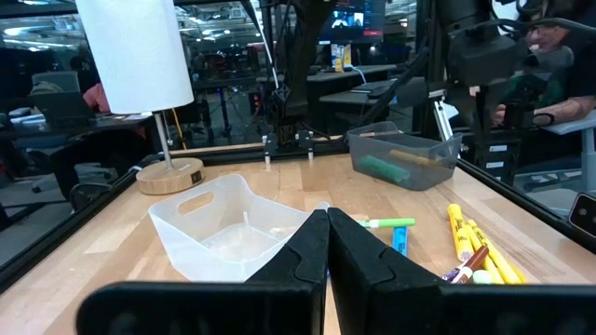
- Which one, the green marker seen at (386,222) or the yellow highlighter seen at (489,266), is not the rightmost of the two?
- The green marker.
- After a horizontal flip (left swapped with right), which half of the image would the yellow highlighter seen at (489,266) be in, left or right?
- Left.
